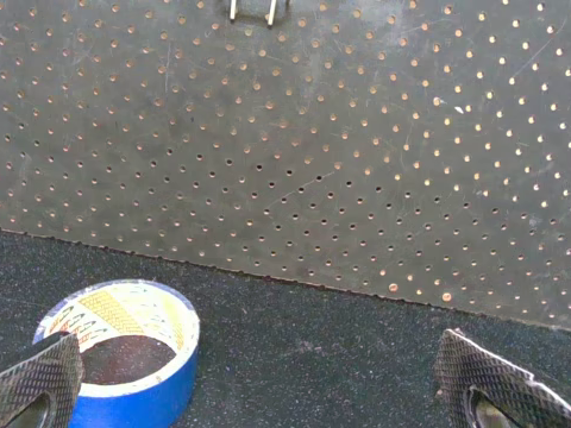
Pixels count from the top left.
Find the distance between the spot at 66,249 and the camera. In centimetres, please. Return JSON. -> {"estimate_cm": 34.9}
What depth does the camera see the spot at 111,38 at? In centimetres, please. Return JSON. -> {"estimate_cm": 30.4}
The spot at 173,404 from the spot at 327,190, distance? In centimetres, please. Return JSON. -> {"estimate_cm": 21.1}
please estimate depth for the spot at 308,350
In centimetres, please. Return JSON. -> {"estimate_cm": 30.1}
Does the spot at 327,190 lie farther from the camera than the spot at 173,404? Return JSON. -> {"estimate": true}
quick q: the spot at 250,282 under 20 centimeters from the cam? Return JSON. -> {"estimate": false}
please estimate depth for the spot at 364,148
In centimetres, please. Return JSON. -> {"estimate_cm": 33.3}
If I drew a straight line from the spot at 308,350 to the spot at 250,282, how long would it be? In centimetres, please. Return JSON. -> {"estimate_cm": 9.1}
